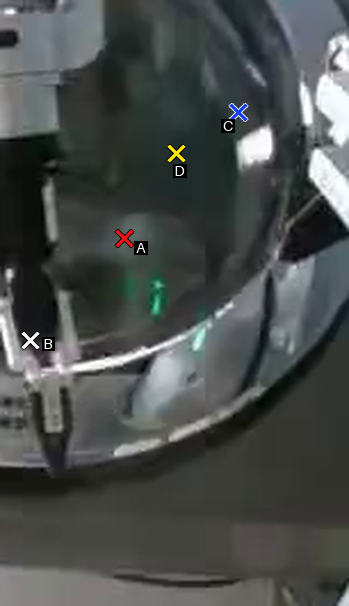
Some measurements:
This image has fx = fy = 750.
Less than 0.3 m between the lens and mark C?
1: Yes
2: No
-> 2: No
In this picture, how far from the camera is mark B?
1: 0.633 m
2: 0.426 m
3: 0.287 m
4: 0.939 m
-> 2: 0.426 m
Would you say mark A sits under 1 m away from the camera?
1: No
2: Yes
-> 2: Yes
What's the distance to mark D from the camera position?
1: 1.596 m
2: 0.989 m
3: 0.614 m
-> 3: 0.614 m
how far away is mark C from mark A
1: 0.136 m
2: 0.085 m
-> 1: 0.136 m
